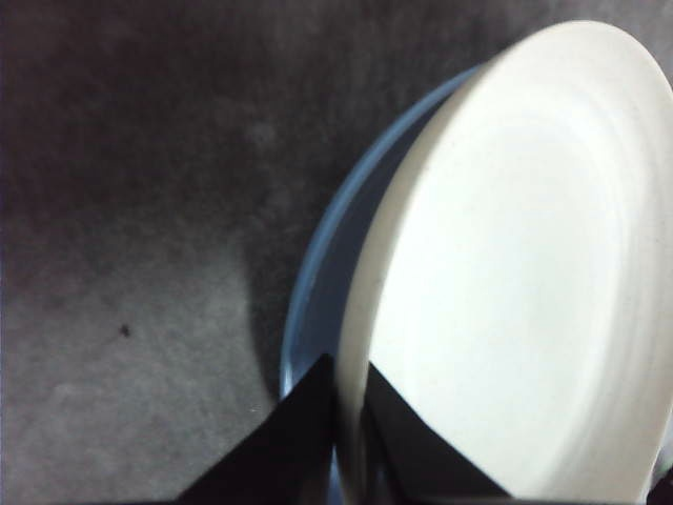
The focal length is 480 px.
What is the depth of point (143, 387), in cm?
14.4
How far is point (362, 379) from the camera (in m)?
0.09
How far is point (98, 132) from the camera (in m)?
0.12
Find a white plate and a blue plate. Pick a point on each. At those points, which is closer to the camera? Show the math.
White plate: pixel (510, 299), depth ≈ 18.0 cm
Blue plate: pixel (330, 260), depth ≈ 15.0 cm
Depths: 15.0 < 18.0
Closer: blue plate
